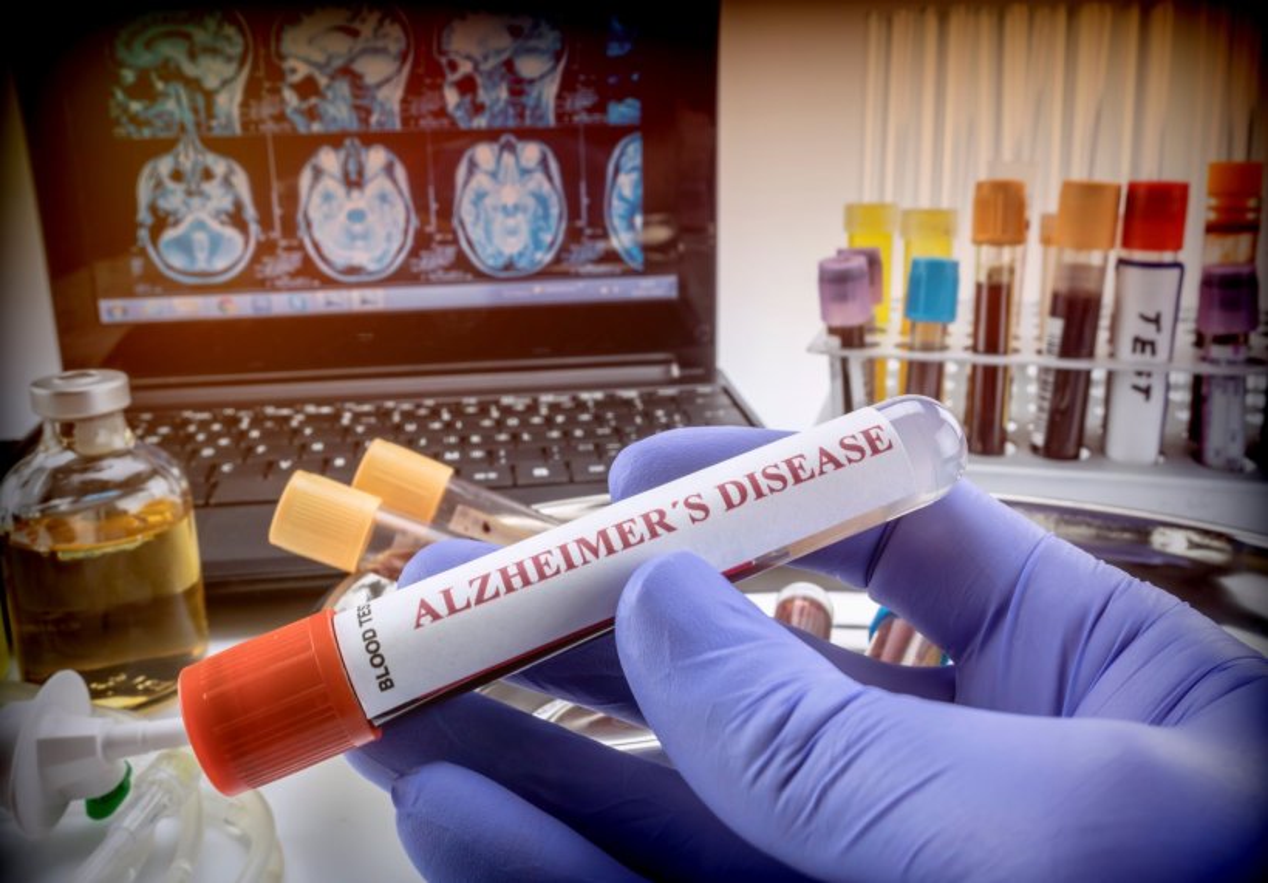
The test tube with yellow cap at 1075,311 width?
14mm
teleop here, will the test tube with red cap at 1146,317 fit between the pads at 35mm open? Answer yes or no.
yes
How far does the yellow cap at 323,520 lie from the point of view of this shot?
309mm
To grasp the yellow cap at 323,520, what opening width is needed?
17mm
